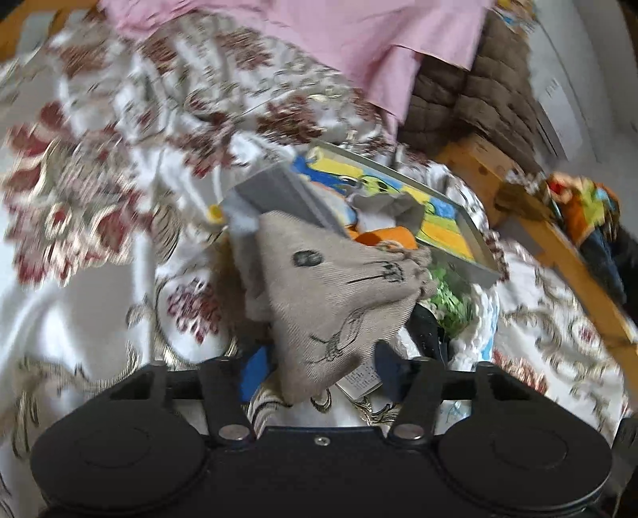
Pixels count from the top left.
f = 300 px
Query: If I drew a straight line from the surface at x=124, y=101 to the surface at x=115, y=215, how long would it be, in cm?
Result: About 21.3 centimeters
Query: If I drew a straight line from the surface at x=167, y=379 to the surface at x=82, y=254, how long would it be, in cm?
Result: About 11.6 centimeters
Query: If I drew a straight line from the surface at x=323, y=247 to the surface at x=349, y=110, how long would it be, in cm?
Result: About 65.3 centimeters
Query: In this picture, how far from the camera is the surface at x=124, y=101, in cm?
Result: About 24.5 centimeters
Query: How much distance separates the camera from the surface at x=82, y=254, in cm?
Result: About 13.4 centimeters
Query: distance from camera to the surface at x=167, y=379, in cm?
Result: About 8.1 centimeters
Query: What distance is the surface at x=473, y=309 from the camera at, in cm?
Result: About 25.0 centimeters
Query: What depth would a depth sensor at the camera report for the surface at x=115, y=215, in cm?
Result: About 15.2 centimeters
